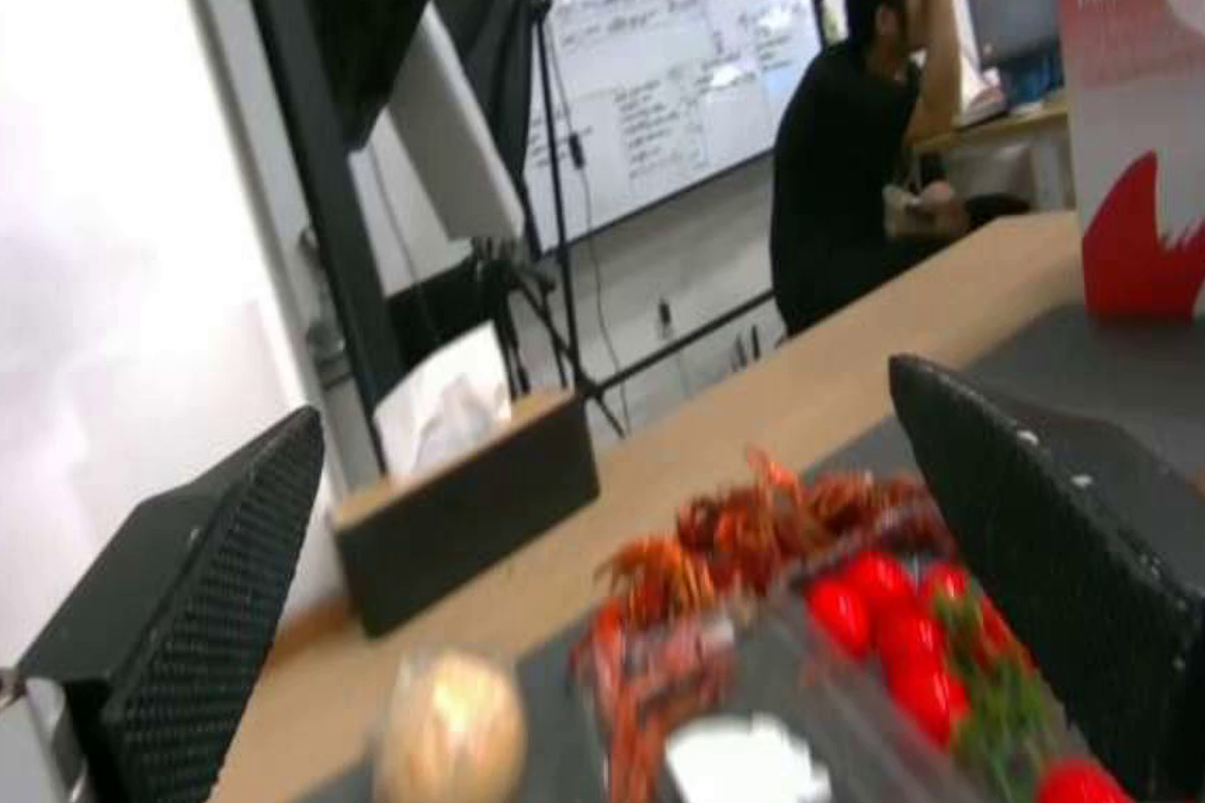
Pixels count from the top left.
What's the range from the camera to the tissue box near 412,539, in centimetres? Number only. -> 54.9
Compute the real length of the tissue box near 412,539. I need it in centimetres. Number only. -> 22.3
